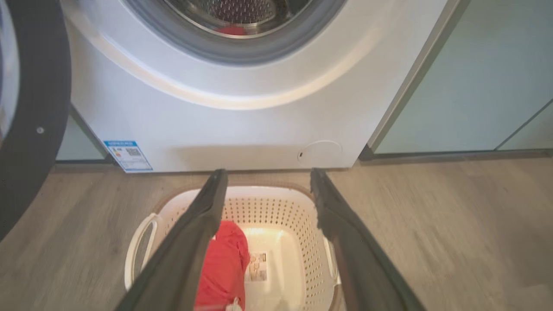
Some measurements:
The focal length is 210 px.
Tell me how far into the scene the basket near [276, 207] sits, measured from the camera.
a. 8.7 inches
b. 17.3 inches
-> b
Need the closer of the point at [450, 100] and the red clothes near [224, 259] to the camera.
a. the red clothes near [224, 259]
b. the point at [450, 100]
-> a
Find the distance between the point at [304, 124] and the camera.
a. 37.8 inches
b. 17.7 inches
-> b
